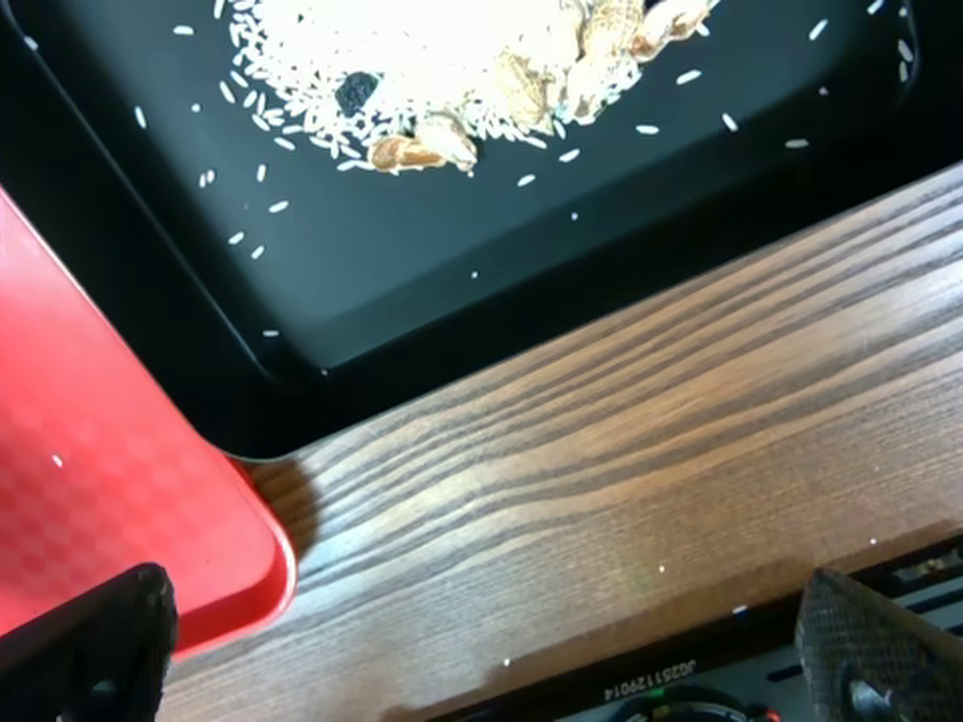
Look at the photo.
The camera's distance to the red tray at x=39, y=480 comes out to 29.0 centimetres.
The Euclidean distance from the gripper fingertips to the black tray at x=426, y=269 is 15.5 centimetres.
Taken left-right from the claw, the red tray at x=39, y=480 is located 20.2 centimetres left.
